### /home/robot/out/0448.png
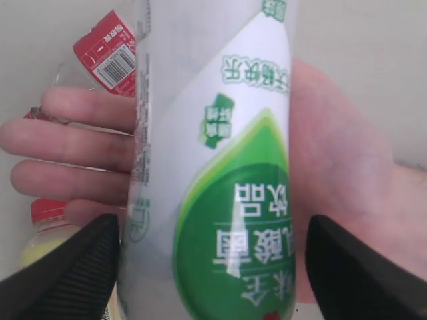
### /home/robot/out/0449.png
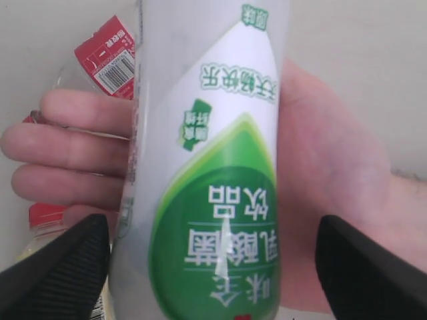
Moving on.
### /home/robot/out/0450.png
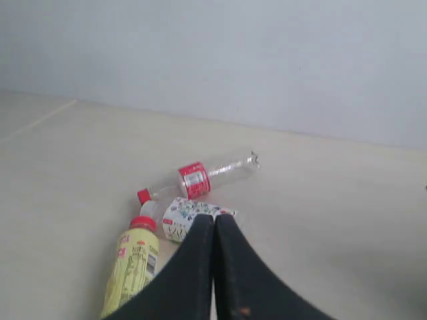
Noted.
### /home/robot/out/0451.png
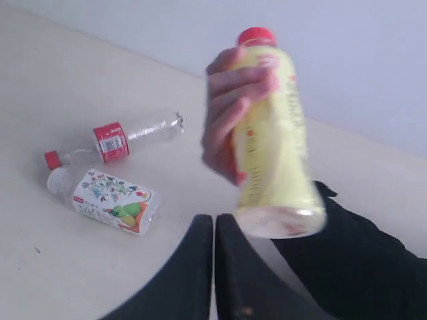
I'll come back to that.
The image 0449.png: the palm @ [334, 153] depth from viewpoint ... 13 centimetres.
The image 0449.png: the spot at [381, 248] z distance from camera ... 9 centimetres.
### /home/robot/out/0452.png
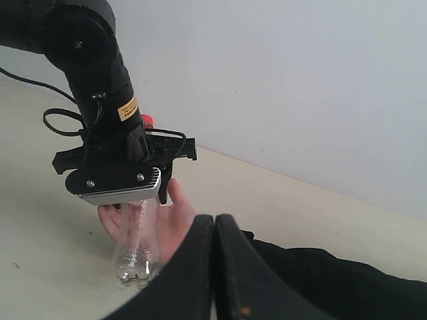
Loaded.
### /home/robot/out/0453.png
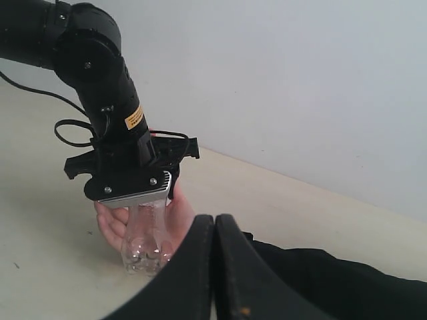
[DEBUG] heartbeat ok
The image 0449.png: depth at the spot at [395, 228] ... 13 centimetres.
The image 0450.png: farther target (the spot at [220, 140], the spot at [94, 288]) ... The spot at [220, 140].
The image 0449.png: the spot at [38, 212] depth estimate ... 26 centimetres.
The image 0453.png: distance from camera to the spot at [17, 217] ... 52 centimetres.
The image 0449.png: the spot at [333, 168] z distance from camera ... 13 centimetres.
